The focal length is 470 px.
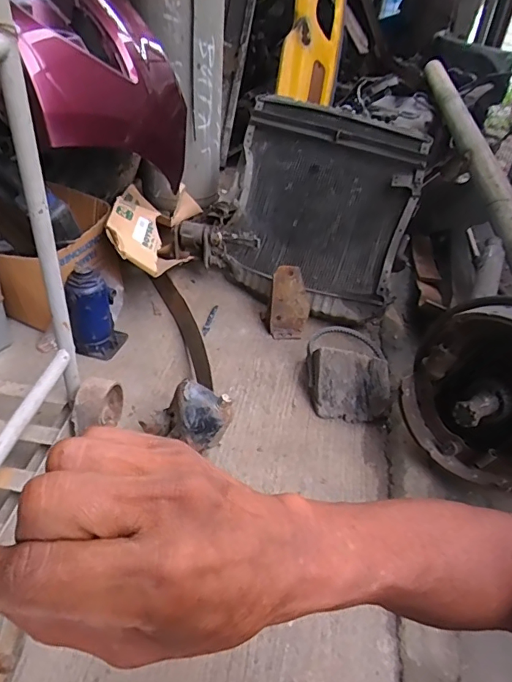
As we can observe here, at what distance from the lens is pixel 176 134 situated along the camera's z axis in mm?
1371

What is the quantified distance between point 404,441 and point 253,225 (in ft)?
2.522

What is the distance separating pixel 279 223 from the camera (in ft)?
4.714

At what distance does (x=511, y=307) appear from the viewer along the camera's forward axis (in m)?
0.858

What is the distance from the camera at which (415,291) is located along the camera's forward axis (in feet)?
5.060

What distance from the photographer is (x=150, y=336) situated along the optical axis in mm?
1265

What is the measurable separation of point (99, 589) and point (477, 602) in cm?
24.5

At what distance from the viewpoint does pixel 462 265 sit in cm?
165.0

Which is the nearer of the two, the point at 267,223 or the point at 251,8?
the point at 267,223

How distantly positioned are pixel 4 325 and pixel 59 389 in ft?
1.053

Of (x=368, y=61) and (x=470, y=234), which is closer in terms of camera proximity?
(x=470, y=234)

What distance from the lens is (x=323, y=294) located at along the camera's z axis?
1.370 m

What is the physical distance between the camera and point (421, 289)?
56.70 inches

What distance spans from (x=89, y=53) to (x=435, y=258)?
1318 millimetres

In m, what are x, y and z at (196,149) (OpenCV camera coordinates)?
(-0.204, -0.660, 1.620)

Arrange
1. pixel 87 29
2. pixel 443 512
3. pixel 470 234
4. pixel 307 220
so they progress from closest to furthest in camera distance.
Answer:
pixel 443 512 → pixel 87 29 → pixel 307 220 → pixel 470 234

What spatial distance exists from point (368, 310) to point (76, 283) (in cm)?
75.8

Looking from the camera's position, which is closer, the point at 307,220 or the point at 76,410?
the point at 76,410

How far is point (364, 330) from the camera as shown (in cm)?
139.4

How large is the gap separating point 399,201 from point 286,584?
1.402 metres

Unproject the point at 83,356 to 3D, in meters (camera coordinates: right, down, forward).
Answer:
(-0.429, 0.039, 1.168)

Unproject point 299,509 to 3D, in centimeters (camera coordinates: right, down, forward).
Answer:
(2.2, 8.5, 23.6)

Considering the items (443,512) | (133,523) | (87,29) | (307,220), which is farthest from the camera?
(307,220)
